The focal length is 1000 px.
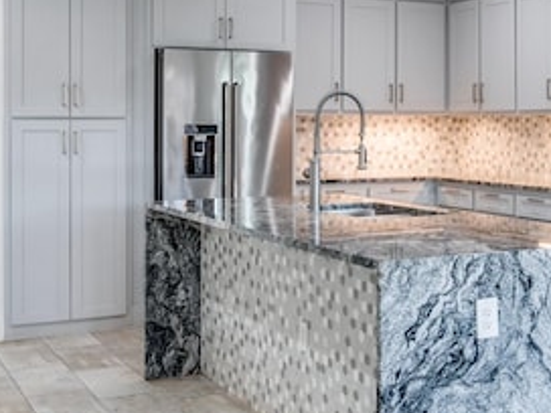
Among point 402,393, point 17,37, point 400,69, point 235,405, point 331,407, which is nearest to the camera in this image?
point 402,393

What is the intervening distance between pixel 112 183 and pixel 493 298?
362 cm

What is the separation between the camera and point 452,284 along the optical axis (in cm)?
279

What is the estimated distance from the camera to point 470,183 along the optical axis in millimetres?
6477

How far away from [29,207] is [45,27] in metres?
1.03

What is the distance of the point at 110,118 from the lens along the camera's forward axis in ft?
19.9

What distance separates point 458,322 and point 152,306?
2.42 meters

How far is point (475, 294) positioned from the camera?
2819 millimetres

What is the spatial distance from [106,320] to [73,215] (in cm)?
66

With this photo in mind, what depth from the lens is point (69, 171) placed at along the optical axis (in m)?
5.99

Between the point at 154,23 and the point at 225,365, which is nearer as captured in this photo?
the point at 225,365

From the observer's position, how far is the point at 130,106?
20.0 ft

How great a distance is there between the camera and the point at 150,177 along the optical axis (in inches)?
242

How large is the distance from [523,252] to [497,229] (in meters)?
0.49

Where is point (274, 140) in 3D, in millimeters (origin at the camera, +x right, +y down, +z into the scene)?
(-2, -412, 6302)

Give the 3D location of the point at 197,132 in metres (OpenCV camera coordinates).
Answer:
(-0.46, -0.45, 6.12)

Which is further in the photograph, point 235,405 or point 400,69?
point 400,69

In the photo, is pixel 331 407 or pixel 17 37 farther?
pixel 17 37

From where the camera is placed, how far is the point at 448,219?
3.71 meters

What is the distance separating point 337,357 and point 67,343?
8.87 ft

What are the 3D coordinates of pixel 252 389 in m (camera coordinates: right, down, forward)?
(-0.09, 0.78, 4.38)

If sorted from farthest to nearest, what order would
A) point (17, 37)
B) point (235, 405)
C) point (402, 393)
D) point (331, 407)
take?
point (17, 37) > point (235, 405) > point (331, 407) > point (402, 393)

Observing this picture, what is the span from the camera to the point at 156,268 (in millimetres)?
4956
